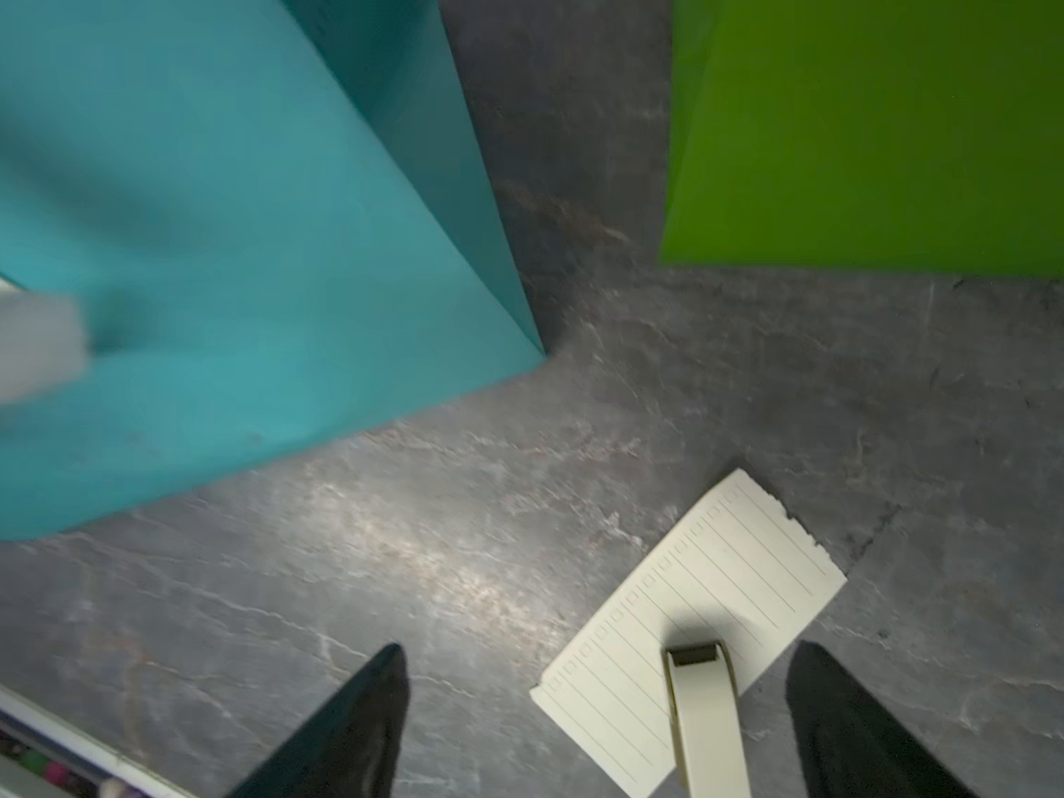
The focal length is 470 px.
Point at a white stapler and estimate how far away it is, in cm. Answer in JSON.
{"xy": [709, 717], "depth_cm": 18.3}
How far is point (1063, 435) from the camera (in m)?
0.207
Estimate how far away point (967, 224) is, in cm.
15.6
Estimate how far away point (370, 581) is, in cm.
21.3
